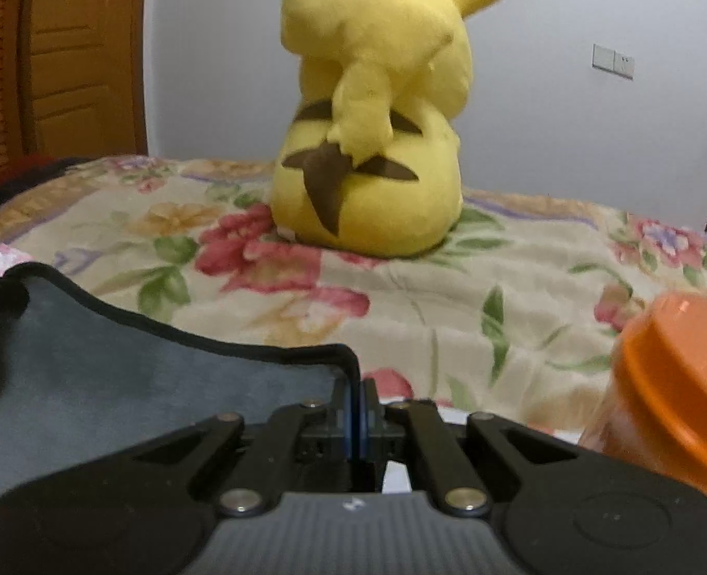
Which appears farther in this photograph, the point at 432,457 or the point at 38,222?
the point at 38,222

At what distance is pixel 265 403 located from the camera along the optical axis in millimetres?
167

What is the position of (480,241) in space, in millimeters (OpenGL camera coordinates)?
(171, 63, -495)

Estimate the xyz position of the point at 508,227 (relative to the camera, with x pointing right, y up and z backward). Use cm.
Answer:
(23.1, 9.1, -53.8)

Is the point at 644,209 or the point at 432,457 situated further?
the point at 644,209

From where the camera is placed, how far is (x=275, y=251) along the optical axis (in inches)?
16.68

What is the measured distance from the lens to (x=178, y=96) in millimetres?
1466

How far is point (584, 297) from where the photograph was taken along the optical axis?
38.8 cm

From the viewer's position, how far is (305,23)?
0.332 metres

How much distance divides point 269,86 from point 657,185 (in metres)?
1.583

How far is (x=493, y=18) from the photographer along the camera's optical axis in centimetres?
102.3

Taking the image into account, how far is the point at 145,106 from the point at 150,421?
185.2 cm

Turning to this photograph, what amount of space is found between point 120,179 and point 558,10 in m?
1.422

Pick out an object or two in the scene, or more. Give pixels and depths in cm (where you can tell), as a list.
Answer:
- wooden door (79, 56): 104.4 cm
- towel (120, 367): 18.6 cm
- orange-lidded jar (690, 393)

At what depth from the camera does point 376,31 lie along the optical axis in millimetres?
309

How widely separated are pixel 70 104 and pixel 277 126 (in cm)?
90.8

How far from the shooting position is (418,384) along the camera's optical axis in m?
0.276

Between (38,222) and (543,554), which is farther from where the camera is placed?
(38,222)
